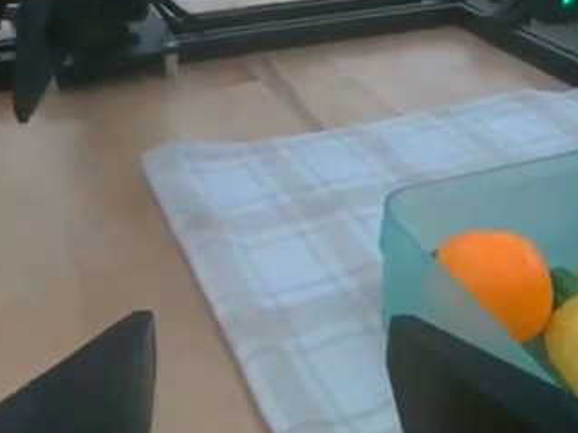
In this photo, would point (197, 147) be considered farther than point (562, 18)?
No

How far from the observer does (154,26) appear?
0.532 meters

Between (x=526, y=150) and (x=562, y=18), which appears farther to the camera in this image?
(x=562, y=18)

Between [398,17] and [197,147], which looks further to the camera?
[398,17]

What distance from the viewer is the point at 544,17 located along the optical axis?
3209mm

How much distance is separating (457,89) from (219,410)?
1.210 ft

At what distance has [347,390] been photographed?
0.252 metres

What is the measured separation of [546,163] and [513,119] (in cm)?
19.1

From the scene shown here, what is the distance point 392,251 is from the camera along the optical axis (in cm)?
24.9

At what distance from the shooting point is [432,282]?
226 millimetres

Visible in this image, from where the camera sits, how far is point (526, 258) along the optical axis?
0.835ft

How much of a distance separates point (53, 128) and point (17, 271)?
16.4cm

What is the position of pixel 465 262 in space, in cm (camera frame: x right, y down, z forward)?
(7.2, 2.0, 25.4)

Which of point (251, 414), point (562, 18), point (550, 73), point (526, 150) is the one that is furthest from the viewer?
point (562, 18)

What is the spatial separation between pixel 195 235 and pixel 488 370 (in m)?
0.255

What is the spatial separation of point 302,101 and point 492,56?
0.674ft

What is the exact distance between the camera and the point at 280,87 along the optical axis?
0.505 meters

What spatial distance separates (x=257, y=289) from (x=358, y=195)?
0.108 metres

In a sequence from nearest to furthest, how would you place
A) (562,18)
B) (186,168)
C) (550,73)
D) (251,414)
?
1. (251,414)
2. (186,168)
3. (550,73)
4. (562,18)

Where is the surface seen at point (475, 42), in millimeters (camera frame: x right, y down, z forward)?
(179, -168, 604)

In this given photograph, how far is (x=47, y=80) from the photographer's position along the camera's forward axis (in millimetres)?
274

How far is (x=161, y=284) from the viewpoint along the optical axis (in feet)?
0.998

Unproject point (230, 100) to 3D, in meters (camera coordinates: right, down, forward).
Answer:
(-0.050, -0.095, 0.483)
